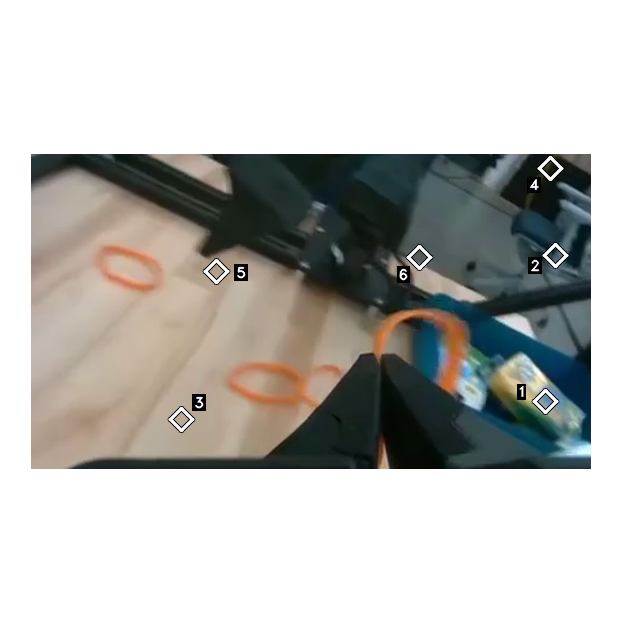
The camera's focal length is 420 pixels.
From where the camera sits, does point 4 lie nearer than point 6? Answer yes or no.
no

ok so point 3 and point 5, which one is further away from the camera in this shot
point 5

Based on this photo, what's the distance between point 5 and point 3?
7.9 in

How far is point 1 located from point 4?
184.1 in

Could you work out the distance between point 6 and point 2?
32.7 in

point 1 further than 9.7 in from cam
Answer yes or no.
yes

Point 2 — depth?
87.8 in

